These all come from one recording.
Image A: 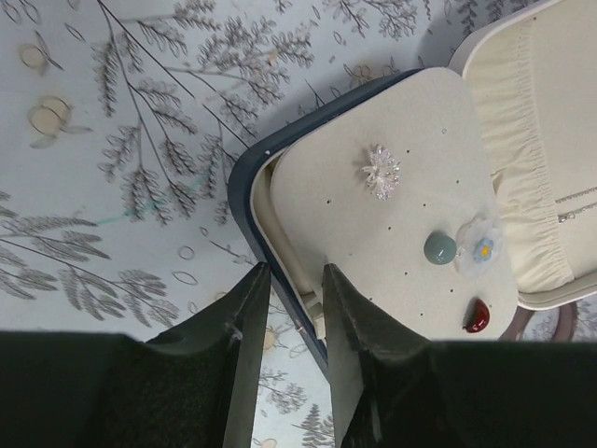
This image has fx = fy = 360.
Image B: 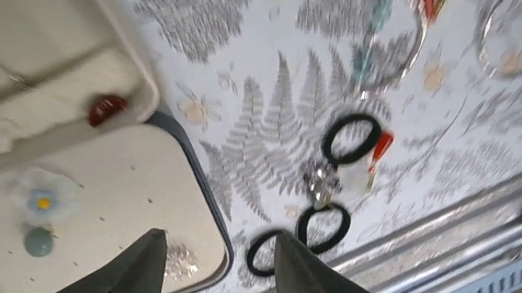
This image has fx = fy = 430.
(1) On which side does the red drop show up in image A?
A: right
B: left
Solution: A
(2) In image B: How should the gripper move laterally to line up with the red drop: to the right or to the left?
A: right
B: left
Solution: B
